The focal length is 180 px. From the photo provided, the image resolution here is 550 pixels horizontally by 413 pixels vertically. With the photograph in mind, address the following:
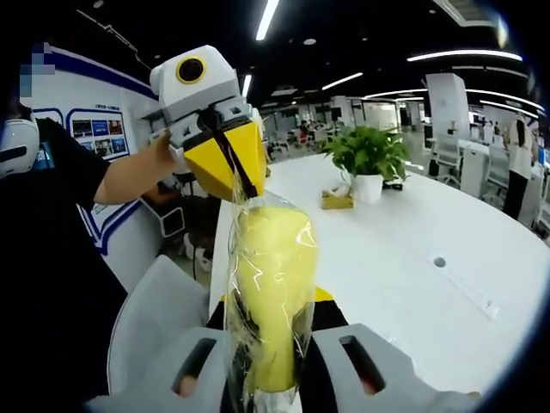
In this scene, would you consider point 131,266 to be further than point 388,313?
Yes

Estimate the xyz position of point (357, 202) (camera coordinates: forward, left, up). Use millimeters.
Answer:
(728, -346, 4)

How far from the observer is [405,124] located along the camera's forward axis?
4096 millimetres

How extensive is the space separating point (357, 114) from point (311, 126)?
5.281ft

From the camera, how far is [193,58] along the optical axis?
0.368 ft

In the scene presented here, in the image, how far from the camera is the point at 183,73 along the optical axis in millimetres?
117

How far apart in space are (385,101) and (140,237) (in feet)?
21.87

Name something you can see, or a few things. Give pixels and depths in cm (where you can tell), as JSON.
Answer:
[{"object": "small yellowish box", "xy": [338, 199], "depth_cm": 70.1}, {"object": "white pot", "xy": [368, 188], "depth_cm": 66.6}, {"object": "clear plastic wrapper", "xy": [268, 297]}]

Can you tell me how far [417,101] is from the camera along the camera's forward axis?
11.359 ft

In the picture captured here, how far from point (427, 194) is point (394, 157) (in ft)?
0.99

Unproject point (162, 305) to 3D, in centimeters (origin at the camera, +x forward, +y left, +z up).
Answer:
(29.2, 24.8, -22.3)

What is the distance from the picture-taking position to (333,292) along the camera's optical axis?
1.206 feet

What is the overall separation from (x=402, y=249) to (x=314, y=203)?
0.46 m

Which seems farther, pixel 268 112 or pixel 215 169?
pixel 268 112

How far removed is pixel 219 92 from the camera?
0.14 metres

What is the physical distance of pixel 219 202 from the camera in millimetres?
1194

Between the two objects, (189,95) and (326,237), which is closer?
(189,95)

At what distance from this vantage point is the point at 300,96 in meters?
5.20
